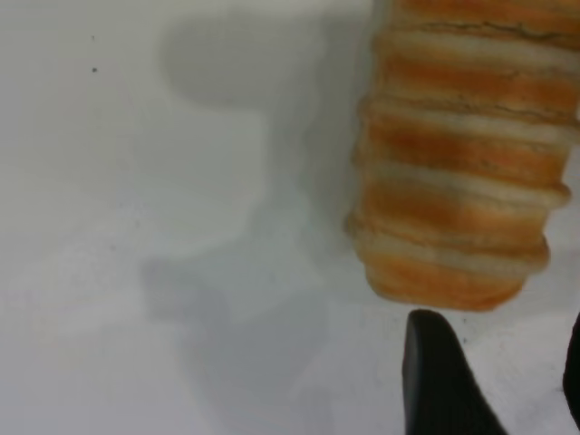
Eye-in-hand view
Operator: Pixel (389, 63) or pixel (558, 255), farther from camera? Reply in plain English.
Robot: In terms of distance to the camera, between pixel (389, 63) and pixel (558, 255) the larger belongs to pixel (558, 255).
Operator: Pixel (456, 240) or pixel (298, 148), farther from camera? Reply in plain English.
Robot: In terms of distance to the camera, between pixel (456, 240) and pixel (298, 148) the larger belongs to pixel (298, 148).
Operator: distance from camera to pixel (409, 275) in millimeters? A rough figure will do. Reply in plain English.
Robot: Looking through the camera, pixel (409, 275) is about 172 mm away.
